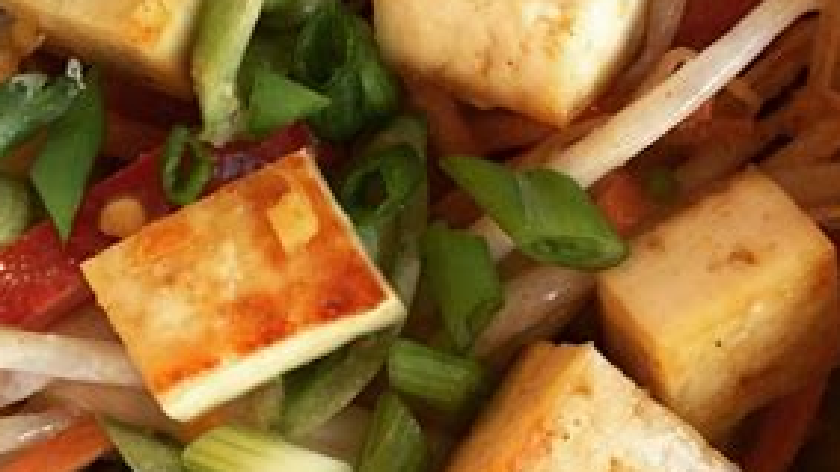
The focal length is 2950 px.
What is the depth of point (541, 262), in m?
0.26
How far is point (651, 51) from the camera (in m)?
0.27
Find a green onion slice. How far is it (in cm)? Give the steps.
Position in the image: (541, 212)
Endpoints: (446, 158), (621, 259)
Size in pixels = sqrt((621 - 446)**2 + (259 - 158)**2) = 202 px
Actual size ~ 1.8 cm
Depth = focal length * actual size / size in pixels = 2950 * 1.8 / 202 = 26.3 cm
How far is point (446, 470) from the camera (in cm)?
26.1
